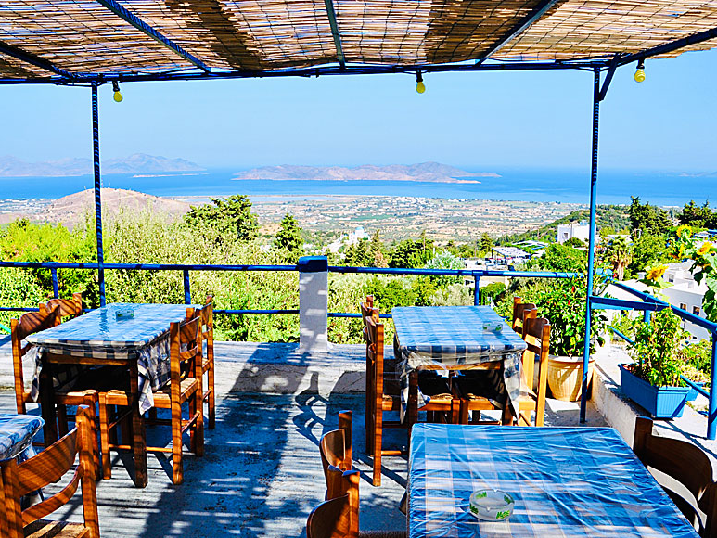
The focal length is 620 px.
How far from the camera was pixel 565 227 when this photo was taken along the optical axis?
150ft

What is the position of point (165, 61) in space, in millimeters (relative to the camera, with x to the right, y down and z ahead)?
(-1321, -1420, 4301)

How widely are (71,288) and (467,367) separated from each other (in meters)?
13.6

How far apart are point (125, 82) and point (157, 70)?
0.31m

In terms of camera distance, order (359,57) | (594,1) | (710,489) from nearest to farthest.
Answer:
(710,489) → (594,1) → (359,57)

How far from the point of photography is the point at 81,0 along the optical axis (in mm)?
3018

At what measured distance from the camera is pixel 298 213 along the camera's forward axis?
47367mm

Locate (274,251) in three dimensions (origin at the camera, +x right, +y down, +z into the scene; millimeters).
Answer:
(-2731, -554, 20269)

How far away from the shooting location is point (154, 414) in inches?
158

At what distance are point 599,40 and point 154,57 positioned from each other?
283 cm

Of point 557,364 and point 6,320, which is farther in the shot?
point 6,320

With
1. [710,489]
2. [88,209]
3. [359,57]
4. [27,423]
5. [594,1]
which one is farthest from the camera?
[88,209]

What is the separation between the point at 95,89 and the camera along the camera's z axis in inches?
189

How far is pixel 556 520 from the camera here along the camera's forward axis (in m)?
1.63

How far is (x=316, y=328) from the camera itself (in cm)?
510

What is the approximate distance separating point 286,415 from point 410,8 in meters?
2.82

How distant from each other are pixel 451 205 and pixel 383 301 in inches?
1692

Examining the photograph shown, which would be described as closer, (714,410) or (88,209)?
(714,410)

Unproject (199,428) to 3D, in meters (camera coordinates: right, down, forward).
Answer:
(-0.95, 0.95, 3.75)

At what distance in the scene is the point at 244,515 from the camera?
10.3 feet

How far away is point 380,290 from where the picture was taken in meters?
20.8

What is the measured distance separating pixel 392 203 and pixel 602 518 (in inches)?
2308

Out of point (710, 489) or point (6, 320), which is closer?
point (710, 489)
